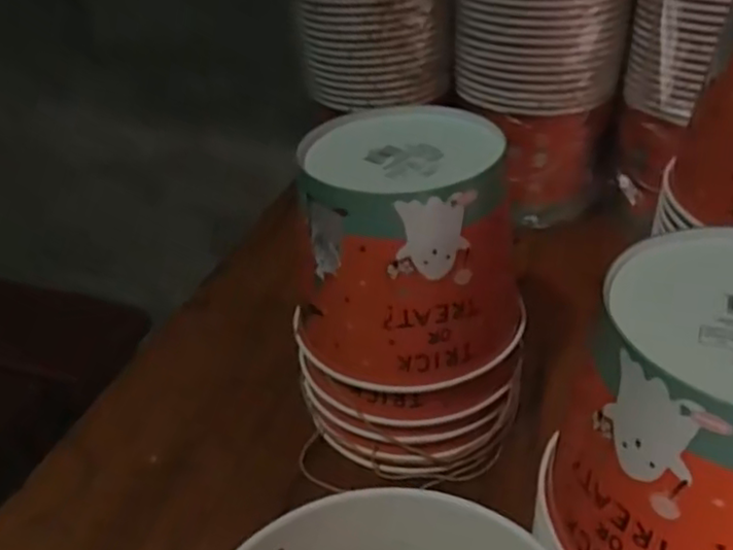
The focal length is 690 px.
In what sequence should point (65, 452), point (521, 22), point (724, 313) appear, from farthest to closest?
1. point (521, 22)
2. point (65, 452)
3. point (724, 313)

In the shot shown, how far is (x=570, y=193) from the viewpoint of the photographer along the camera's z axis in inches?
28.16

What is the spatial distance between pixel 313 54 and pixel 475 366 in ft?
1.326

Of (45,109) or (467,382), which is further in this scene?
(45,109)

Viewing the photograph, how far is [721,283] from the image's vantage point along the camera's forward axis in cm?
31.6

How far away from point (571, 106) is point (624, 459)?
44.1 cm

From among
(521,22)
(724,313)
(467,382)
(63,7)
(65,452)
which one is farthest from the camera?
(63,7)

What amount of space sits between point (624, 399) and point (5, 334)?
1010 mm

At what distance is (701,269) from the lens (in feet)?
1.054

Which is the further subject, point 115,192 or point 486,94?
point 115,192

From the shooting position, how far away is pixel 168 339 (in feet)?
2.064

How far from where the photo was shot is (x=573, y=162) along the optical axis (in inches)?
27.28

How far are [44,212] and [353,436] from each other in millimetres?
993

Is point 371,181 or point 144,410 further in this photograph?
point 144,410

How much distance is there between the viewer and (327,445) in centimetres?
50.5

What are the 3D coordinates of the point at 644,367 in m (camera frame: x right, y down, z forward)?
(0.109, 0.036, 0.270)

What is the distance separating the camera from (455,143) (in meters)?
0.446

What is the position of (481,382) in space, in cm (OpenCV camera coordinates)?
(7.7, 7.2, 46.3)

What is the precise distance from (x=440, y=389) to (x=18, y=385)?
2.208 feet

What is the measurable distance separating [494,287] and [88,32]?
2.926ft

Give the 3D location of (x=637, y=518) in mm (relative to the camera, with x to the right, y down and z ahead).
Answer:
(116, 104, 294)

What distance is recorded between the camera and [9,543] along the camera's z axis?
449 millimetres

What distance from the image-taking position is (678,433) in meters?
0.265
